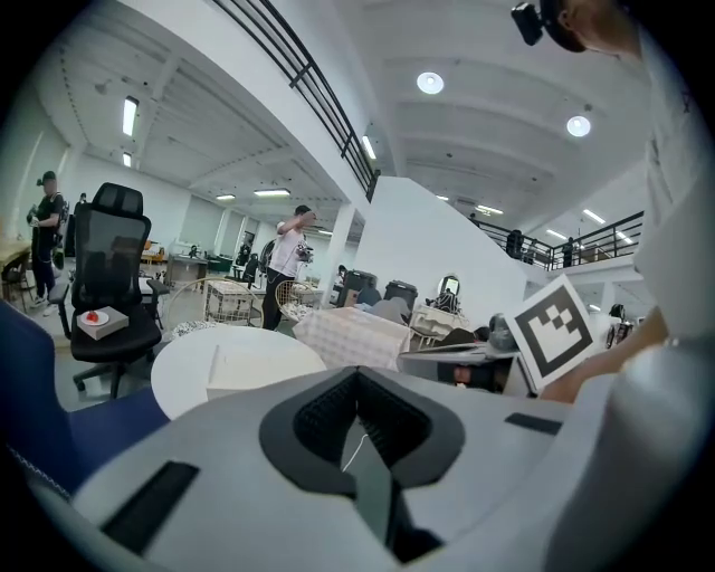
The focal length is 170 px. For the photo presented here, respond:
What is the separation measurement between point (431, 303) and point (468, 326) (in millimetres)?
858

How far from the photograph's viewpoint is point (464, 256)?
326.9 cm

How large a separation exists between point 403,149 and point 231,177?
5.442 m

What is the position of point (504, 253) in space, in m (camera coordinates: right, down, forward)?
(3.265, -0.747, 2.996)

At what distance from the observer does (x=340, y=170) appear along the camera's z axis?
96.55 inches

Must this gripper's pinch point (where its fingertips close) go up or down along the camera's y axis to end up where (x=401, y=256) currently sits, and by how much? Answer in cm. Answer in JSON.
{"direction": "up", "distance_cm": 73.4}

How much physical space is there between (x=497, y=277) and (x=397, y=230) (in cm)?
248.1

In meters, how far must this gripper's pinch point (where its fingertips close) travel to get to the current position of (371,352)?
0.879

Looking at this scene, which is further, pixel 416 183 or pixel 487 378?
pixel 416 183

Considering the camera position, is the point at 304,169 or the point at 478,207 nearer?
the point at 304,169

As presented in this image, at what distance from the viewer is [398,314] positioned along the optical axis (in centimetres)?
185.9

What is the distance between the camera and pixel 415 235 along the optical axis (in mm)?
3598

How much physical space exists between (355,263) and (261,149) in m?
2.976

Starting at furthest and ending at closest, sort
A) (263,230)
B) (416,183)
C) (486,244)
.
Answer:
(263,230)
(416,183)
(486,244)

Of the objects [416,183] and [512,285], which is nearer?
[512,285]

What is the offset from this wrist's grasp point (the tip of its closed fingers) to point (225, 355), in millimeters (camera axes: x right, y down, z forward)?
(-300, 101, 196)

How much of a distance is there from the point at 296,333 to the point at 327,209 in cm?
408.3

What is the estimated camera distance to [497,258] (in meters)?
3.042

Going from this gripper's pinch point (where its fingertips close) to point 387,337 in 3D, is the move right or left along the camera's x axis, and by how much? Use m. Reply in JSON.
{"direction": "right", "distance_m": 0.177}

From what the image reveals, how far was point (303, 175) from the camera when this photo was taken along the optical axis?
9.544 ft

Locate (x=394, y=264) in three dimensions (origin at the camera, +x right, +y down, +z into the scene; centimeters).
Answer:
(86.3, -50.6, 370.3)

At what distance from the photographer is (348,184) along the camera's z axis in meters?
2.815

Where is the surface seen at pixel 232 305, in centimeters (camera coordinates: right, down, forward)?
(-139.1, 21.2, 165.9)

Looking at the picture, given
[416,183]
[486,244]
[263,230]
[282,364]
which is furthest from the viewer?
[263,230]

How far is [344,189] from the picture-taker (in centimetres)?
277.9

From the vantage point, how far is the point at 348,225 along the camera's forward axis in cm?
329.1

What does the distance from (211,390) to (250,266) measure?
12.741 feet
